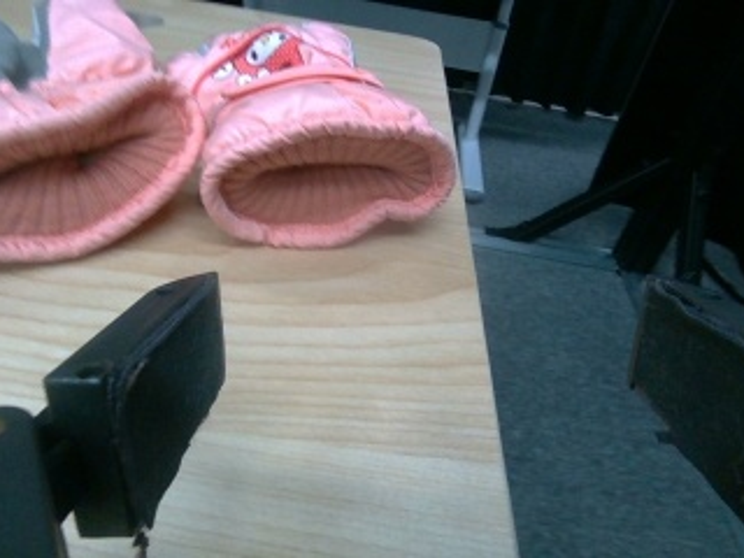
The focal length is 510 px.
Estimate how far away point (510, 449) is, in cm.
84.7
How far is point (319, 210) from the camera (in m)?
0.203
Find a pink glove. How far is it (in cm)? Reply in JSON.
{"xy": [326, 156], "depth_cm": 18.2}
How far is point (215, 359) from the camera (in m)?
0.094
